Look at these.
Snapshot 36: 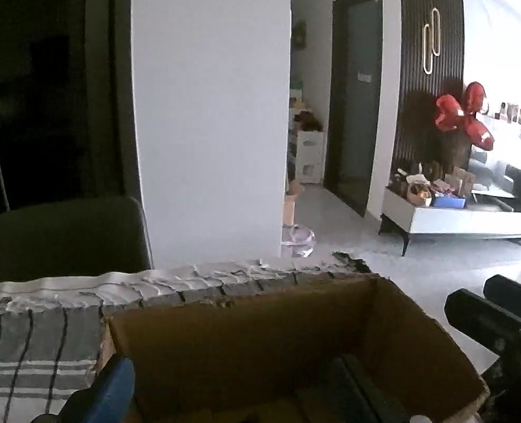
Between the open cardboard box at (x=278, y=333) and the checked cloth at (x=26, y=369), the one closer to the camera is the open cardboard box.
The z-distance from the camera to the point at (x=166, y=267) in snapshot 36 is 136 cm.
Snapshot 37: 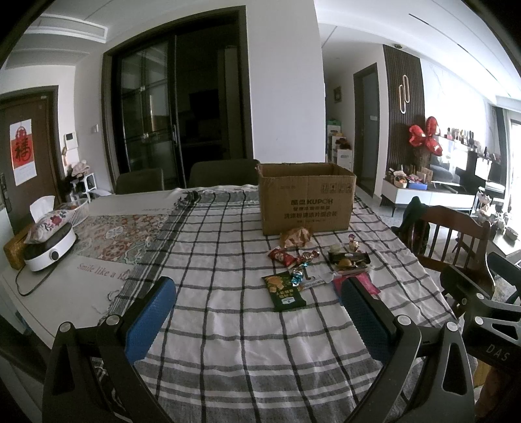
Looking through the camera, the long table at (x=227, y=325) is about 27 cm away.
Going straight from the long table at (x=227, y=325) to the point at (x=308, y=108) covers 156 cm.
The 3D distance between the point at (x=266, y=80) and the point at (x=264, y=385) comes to 168 cm.
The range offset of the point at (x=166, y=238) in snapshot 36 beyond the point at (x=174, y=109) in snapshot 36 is 17 cm.
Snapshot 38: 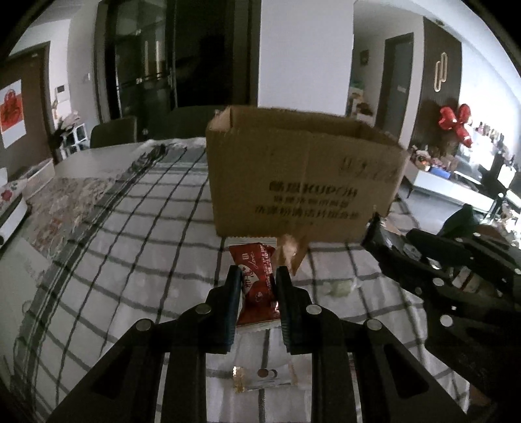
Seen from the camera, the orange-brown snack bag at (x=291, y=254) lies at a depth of 21 cm.
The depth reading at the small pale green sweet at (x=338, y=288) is 20 cm.
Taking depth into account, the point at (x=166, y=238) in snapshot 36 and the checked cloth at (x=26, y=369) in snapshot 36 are 103 cm apart.
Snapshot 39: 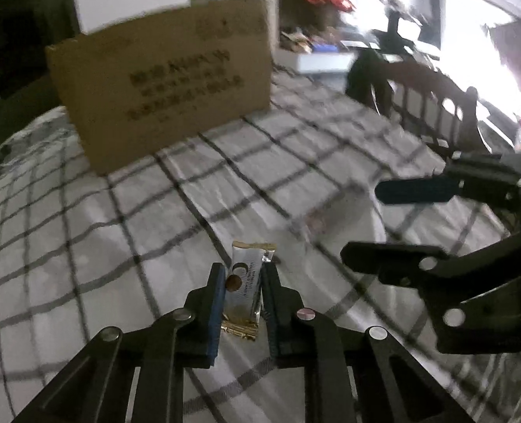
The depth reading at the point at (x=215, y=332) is 8 cm.
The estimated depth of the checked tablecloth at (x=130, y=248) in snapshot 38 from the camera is 25 cm.
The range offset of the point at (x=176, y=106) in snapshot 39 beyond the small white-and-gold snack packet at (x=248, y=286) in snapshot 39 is 9 cm.
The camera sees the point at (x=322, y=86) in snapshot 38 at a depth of 102 cm.
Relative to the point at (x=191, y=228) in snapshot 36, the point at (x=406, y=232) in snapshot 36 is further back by 77 cm.
